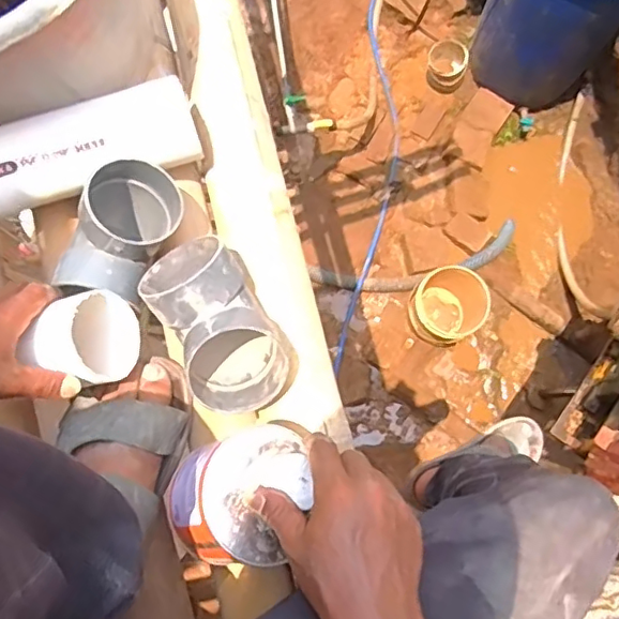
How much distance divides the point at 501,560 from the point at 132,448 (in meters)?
0.30

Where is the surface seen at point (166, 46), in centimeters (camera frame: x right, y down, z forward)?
(-15.3, -28.2, 65.7)

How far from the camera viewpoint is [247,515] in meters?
0.45

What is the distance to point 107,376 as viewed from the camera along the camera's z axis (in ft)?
1.63

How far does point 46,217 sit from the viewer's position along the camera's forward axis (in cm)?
60.6

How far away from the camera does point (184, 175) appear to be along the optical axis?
61.1 centimetres

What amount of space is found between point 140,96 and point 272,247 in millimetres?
179

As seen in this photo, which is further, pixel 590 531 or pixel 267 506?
pixel 590 531

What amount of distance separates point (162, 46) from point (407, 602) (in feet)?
1.88

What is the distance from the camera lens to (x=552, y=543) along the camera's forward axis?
0.47 m

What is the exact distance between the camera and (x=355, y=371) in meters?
2.97

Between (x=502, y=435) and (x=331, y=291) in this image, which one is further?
(x=331, y=291)

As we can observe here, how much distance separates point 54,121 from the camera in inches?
21.16

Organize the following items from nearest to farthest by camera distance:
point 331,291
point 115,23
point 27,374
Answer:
point 27,374
point 115,23
point 331,291

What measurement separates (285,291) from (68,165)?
8.77 inches

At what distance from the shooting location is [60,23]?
1.500ft

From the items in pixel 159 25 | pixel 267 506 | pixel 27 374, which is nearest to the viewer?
pixel 267 506

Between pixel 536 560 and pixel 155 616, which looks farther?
pixel 155 616

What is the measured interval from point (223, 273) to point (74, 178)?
0.551ft

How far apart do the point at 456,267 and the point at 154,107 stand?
2478mm

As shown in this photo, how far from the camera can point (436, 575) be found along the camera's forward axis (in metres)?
0.42

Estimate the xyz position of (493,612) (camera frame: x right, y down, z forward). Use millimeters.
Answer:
(126, 208, 421)

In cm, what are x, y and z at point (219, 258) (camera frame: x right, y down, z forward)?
(-7.3, -4.1, 49.5)
